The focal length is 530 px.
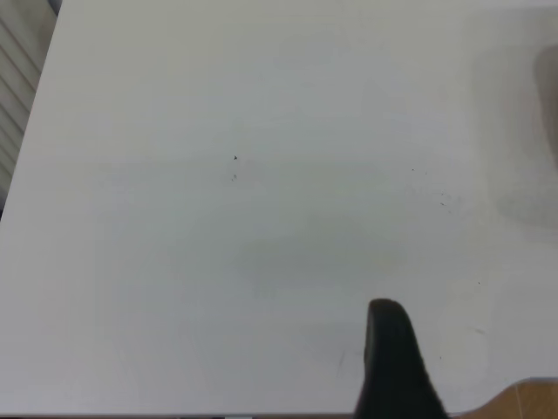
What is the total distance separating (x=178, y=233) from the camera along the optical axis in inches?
18.61

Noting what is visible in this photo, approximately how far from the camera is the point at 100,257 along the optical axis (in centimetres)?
46.7

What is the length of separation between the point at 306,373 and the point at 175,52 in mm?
357

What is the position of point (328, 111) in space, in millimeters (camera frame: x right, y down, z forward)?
(42, -103, 524)

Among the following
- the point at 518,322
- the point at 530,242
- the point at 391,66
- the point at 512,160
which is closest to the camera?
the point at 518,322

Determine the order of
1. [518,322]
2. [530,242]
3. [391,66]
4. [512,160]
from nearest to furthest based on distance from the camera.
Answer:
1. [518,322]
2. [530,242]
3. [512,160]
4. [391,66]

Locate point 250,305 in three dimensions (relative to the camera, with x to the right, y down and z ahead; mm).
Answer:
(-29, 74, 440)

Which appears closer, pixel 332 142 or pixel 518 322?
pixel 518 322

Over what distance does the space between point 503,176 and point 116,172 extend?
1.165 feet

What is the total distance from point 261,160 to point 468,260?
205mm

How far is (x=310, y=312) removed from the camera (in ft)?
1.43

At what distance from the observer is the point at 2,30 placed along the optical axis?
2.857 feet

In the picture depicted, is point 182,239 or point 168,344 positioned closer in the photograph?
point 168,344

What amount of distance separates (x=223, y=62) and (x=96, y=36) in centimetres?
14.6

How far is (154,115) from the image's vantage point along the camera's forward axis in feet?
1.75

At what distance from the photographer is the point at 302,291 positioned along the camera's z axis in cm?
44.3

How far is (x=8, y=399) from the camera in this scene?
41.7 cm

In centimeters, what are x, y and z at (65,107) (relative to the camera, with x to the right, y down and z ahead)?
(-22.1, -10.9, 54.2)

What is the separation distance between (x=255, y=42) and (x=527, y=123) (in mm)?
283

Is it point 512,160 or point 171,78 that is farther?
point 171,78

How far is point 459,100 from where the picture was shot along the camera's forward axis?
1.711ft

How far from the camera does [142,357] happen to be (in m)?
0.42

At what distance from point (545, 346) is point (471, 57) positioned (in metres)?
0.29
